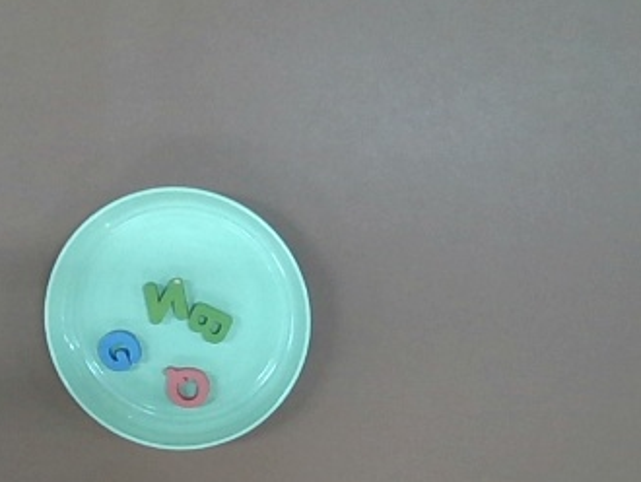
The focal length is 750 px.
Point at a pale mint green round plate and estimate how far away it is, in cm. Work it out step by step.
Position in the image: (234, 313)
Endpoints: (45, 317), (309, 317)
Apparent size = 309 - 45 = 264 px
True size ≈ 19.7 cm
Distance = focal length × true size / apparent size = 750 × 19.7 / 264 = 56.0 cm
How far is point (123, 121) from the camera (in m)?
0.56
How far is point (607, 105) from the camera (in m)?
0.53
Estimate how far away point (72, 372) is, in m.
0.57
